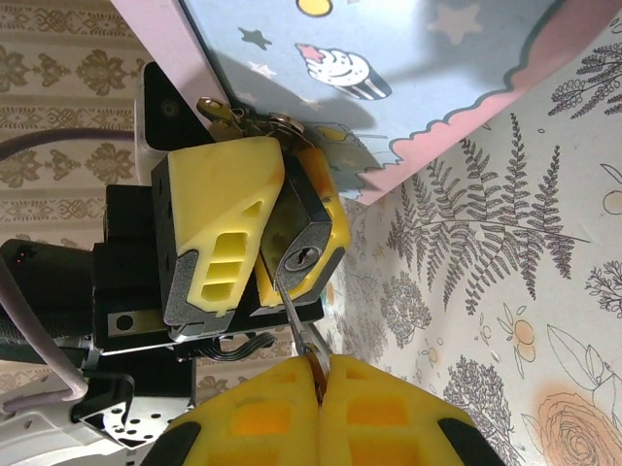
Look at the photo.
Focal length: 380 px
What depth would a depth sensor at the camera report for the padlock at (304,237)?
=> roughly 4.0 inches
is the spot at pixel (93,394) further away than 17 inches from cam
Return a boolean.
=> false
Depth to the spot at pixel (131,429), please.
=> roughly 9.5 inches
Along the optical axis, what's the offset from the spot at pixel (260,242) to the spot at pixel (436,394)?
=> roughly 4.5 inches
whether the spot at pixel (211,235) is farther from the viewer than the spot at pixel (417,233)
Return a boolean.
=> false
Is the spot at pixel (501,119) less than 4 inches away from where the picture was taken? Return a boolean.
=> false
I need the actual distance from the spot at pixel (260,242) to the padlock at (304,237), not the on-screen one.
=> roughly 0.9 inches
